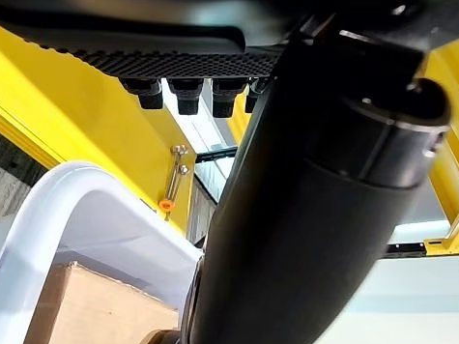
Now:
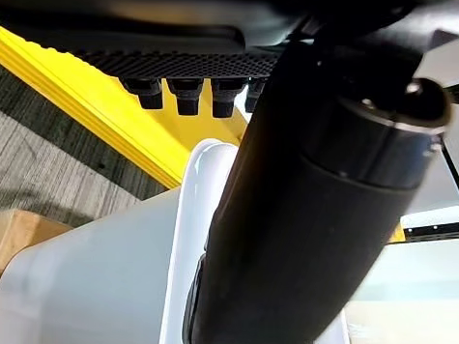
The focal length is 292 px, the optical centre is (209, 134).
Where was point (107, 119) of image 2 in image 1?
[14, 119]
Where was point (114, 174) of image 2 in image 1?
[28, 174]
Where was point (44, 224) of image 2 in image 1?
out of view
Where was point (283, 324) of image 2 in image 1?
on the gripper
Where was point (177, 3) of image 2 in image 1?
on the gripper
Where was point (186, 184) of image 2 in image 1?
[35, 205]
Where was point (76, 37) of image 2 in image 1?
on the gripper
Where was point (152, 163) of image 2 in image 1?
hidden
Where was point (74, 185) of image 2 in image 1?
out of view
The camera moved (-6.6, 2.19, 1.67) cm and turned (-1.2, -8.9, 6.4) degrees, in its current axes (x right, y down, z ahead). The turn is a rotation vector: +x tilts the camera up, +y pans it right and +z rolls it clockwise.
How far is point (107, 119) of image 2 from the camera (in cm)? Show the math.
Match in image 1: (14, 119)
Lens distortion: small
With the camera's turn undone = (14, 119) rotated by (1.2, 8.9, -6.4) degrees = (73, 132)
Parallax in x = 73 − 107 = -34 px
Pixels from centre = 73 − 209 = -136 px
Depth = (focal length × move right − pixels from centre × move ahead) ÷ parallax = (292 × (-6.6) − (-136) × 1.67) ÷ (-34) = (-1927.2 − (-227.12)) ÷ (-34) = -1700.08 ÷ (-34) = 50.0 cm
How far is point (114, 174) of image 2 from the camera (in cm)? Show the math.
Match in image 1: (28, 174)
Lens distortion: small
With the camera's turn undone = (28, 174) rotated by (1.2, 8.9, -6.4) degrees = (91, 181)
Parallax in x = 91 − 114 = -23 px
Pixels from centre = 91 − 209 = -118 px
Depth = (focal length × move right − pixels from centre × move ahead) ÷ parallax = (292 × (-6.6) − (-118) × 1.67) ÷ (-23) = (-1927.2 − (-197.06)) ÷ (-23) = -1730.14 ÷ (-23) = 75.2 cm
